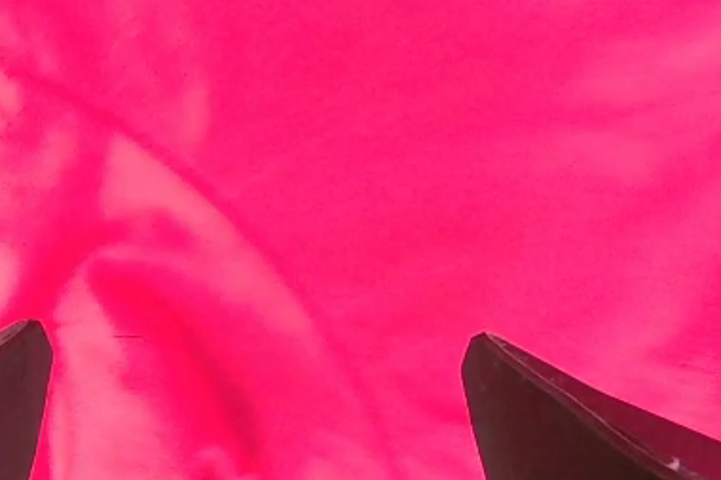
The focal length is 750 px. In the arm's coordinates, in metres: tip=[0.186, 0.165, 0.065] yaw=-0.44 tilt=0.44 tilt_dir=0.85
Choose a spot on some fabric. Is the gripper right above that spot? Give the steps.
Fabric: at (357, 80)
Where the gripper would land: (226, 242)
Gap right in the image ~ 0.032 m
Gap up in the image ~ 0.042 m
Image right, in the arm's axes = (cos(yaw), sin(yaw)) = (cos(-0.44), sin(-0.44)) = (0.905, -0.426)
Image up, in the arm's axes = (-sin(yaw), cos(yaw)) = (0.426, 0.905)
Move = gap right * image right + gap up * image up = 0.032 * (0.905, -0.426) + 0.042 * (0.426, 0.905) = (0.047, 0.024) m
New position = tip + move = (0.186, 0.165) + (0.047, 0.024) = (0.233, 0.189) m
Distance to move = sqrt(0.047**2 + 0.024**2) = 0.053 m
Lined up (within 0.02 m)? 0.053 >= 0.02, so no
